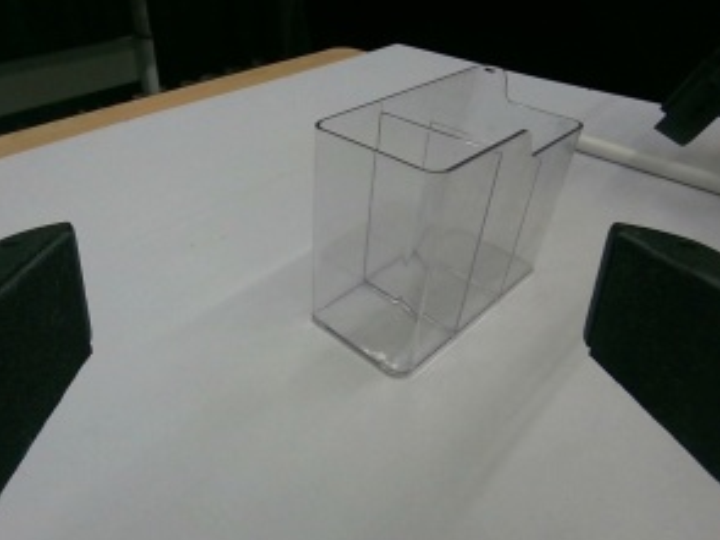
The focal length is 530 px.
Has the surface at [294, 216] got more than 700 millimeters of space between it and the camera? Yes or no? No.
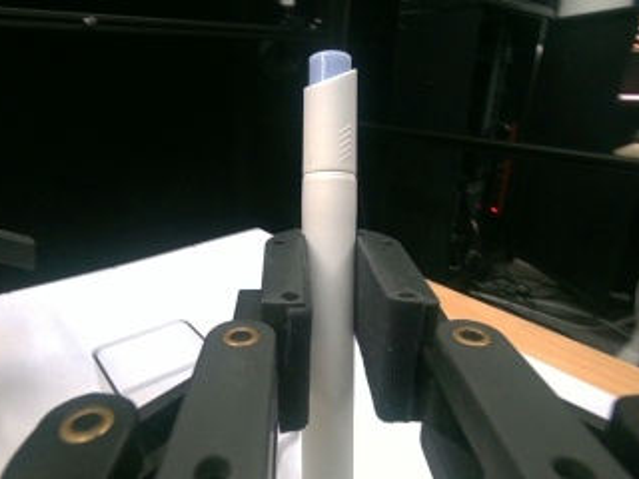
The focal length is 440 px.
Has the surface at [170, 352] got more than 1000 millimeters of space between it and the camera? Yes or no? No.
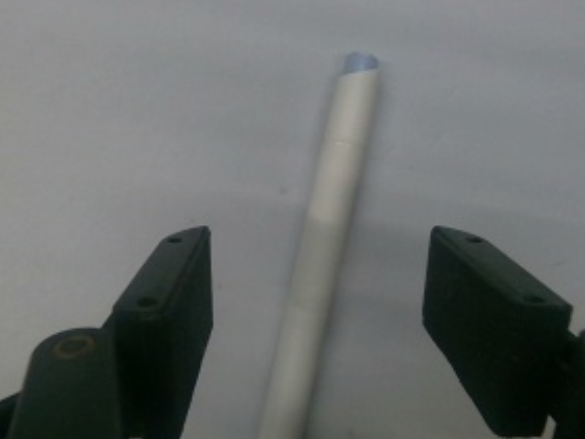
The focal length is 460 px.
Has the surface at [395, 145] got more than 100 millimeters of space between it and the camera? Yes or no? Yes.
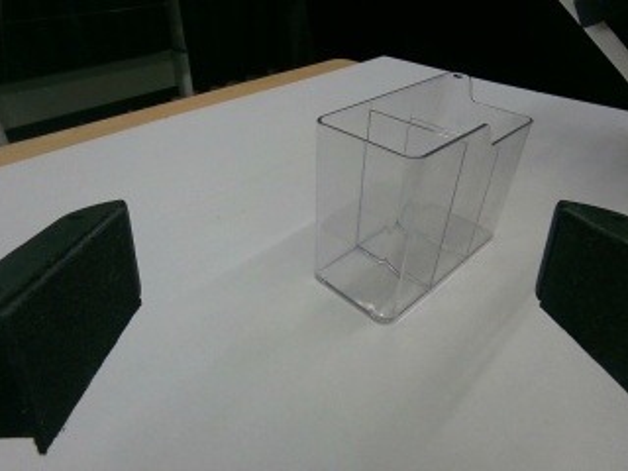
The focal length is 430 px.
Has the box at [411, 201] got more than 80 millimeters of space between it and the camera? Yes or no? Yes.
